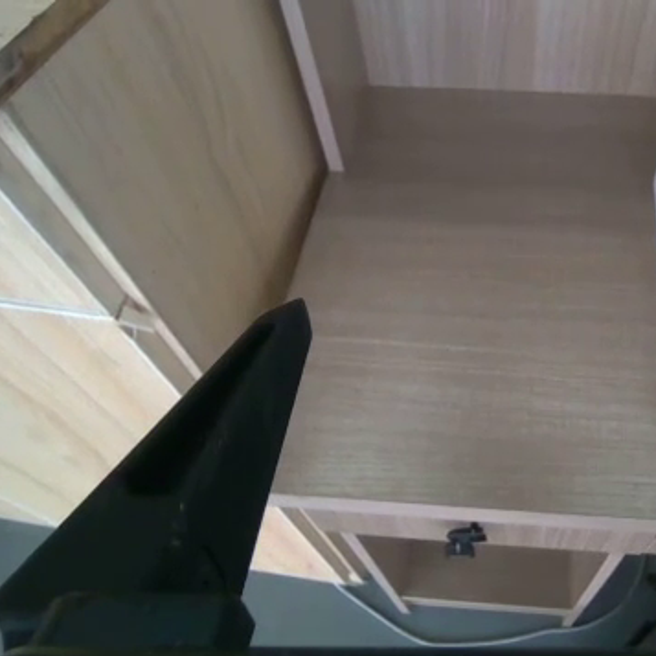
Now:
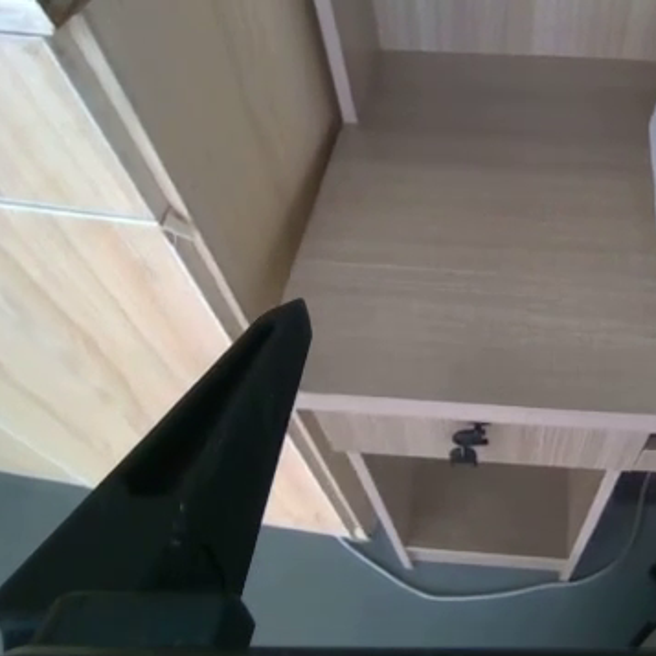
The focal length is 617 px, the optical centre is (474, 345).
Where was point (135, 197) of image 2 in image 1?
[84, 293]
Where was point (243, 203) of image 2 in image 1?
[215, 276]
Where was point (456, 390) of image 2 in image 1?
[449, 491]
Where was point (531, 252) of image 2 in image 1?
[532, 323]
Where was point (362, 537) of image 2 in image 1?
[357, 581]
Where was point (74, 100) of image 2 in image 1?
[2, 201]
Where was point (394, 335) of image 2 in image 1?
[381, 424]
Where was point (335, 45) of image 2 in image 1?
[317, 93]
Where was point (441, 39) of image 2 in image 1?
[435, 75]
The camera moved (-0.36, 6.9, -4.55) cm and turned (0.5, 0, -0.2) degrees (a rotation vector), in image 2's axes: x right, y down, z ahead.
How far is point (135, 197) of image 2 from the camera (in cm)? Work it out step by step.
Same point in image 1: (84, 293)
Lens distortion: small
Without the rotation = (84, 293) rotated by (-0.5, 0, 0.2) degrees = (84, 297)
Disparity in y = 297 - 197 = 100 px
Pixels from centre = 297 - 345 = -48 px
Depth = (focal length * move down - pixels from centre * move ahead) / disparity = (617 * 6.9 - (-48) * (-4.55)) / 100 = (4257.3 - 218.4) / 100 = 4038.9 / 100 = 40.4 cm
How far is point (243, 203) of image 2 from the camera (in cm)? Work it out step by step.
Same point in image 1: (215, 276)
Lens distortion: small
Without the rotation = (215, 276) rotated by (-0.5, 0, 0.2) degrees = (215, 281)
Disparity in y = 281 - 203 = 78 px
Pixels from centre = 281 - 345 = -64 px
Depth = (focal length * move down - pixels from centre * move ahead) / disparity = (617 * 6.9 - (-64) * (-4.55)) / 78 = (4257.3 - 291.2) / 78 = 3966.1 / 78 = 50.8 cm
